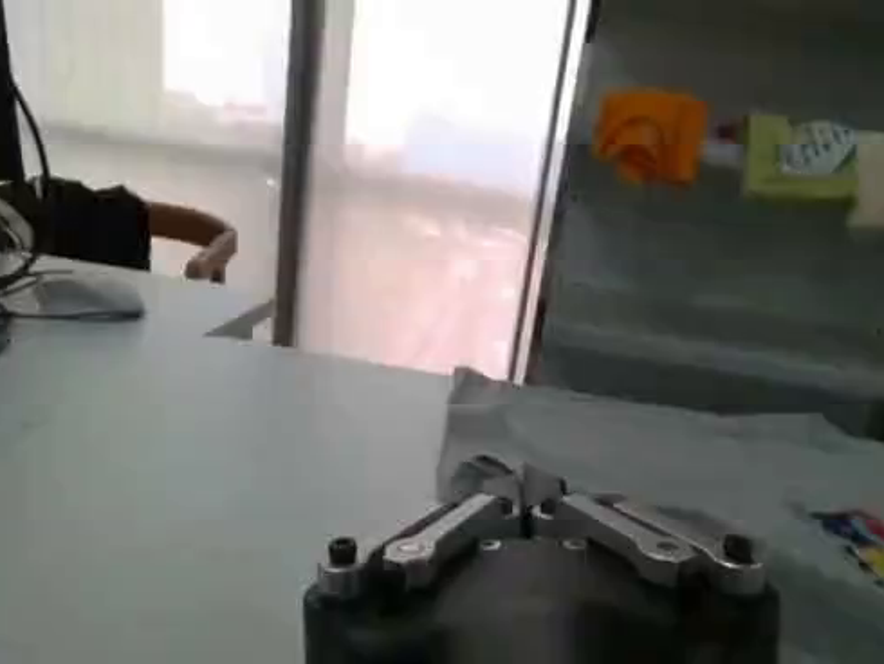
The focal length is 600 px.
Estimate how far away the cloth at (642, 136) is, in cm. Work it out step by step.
Physical span ~ 18.2 cm
Edges: (596, 135), (703, 139)
Span in the image = sqrt((703 - 596)**2 + (139 - 135)**2) = 107 px
Distance from the camera = focal length * physical span / span in the image = 600 * 18.2 / 107 = 102.1 cm
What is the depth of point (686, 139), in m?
1.015
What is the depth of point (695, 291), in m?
1.466
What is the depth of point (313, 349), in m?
1.814
